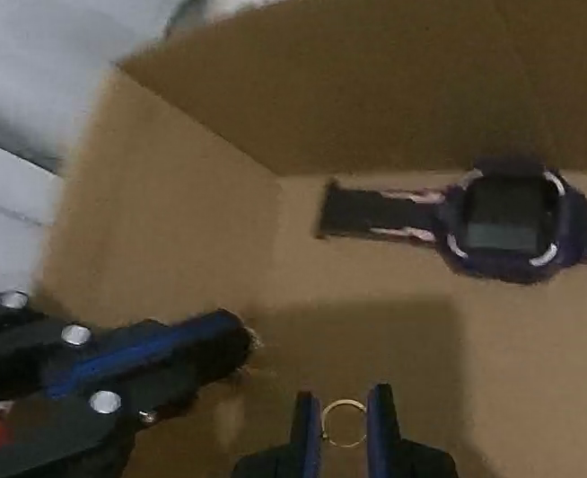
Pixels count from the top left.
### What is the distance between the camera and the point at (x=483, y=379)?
190 millimetres

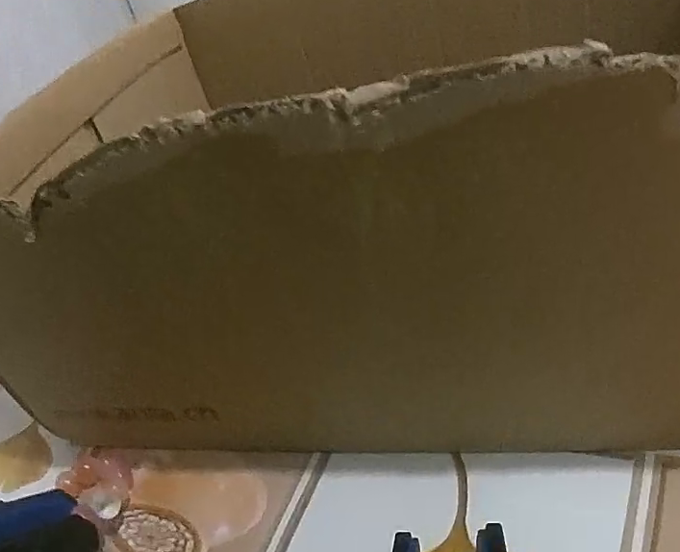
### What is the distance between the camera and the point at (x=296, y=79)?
323 millimetres

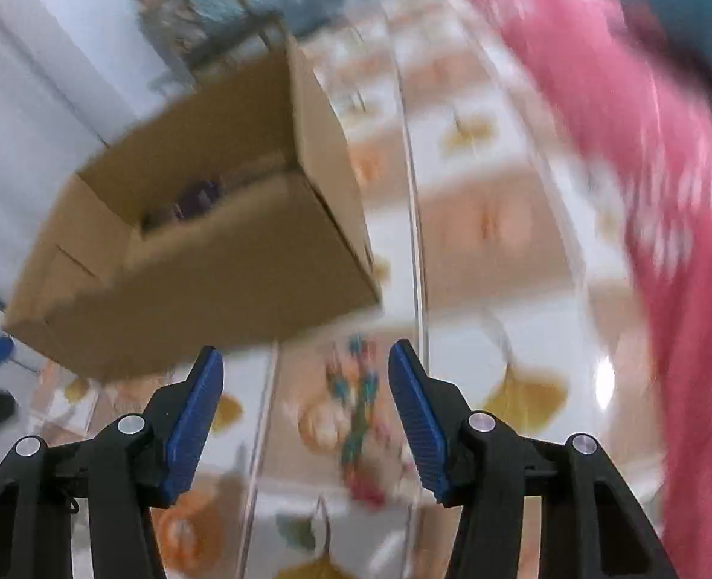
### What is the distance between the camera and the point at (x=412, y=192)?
269 millimetres

